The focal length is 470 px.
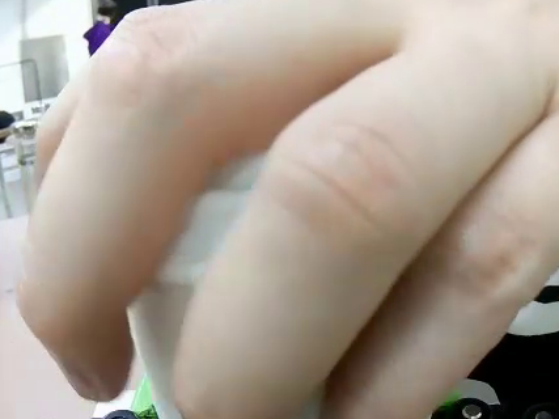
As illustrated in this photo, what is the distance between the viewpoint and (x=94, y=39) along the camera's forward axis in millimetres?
3798

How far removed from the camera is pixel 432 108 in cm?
5.7

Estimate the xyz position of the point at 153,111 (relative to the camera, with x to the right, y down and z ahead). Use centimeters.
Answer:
(-1.7, -1.3, 6.1)

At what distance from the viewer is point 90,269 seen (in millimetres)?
64

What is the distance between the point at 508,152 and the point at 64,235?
6.5 centimetres

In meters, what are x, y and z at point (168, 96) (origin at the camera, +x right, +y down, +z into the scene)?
(-0.015, -0.015, 0.061)

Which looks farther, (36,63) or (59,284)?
(36,63)

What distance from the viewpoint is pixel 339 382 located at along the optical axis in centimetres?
6.9

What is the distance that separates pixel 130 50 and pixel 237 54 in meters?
0.01

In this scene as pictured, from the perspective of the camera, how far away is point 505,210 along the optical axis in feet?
0.20

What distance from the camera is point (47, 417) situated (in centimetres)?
26.5

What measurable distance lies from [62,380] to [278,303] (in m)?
0.31

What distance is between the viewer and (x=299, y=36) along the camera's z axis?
0.07 m

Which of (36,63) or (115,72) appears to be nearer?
(115,72)

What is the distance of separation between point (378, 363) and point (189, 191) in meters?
0.04

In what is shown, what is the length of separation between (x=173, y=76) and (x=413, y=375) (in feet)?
0.17

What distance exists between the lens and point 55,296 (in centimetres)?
6.4

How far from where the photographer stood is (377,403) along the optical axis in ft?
0.21

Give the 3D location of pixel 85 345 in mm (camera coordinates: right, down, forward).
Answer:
(-30, 21, 67)

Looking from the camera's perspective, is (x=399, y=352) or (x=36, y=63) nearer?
(x=399, y=352)
